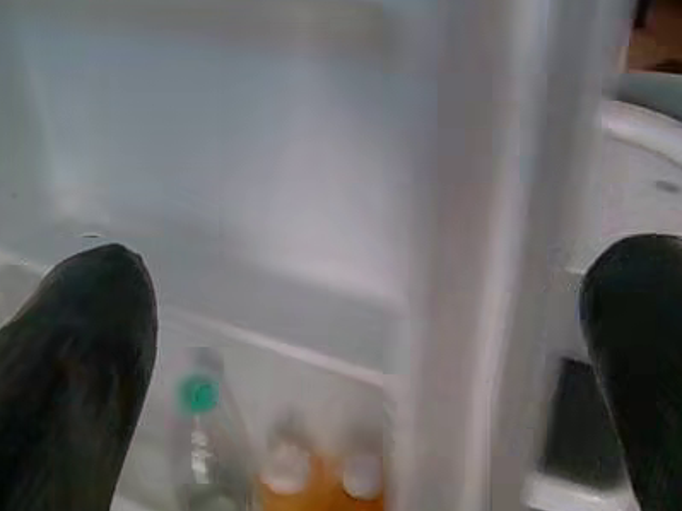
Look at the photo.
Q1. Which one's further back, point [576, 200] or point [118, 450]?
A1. point [576, 200]

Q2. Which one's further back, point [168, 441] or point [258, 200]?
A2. point [168, 441]

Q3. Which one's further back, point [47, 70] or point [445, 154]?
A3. point [47, 70]

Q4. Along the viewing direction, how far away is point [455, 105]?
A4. 26.7 cm

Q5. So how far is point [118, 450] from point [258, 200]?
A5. 34.4 cm

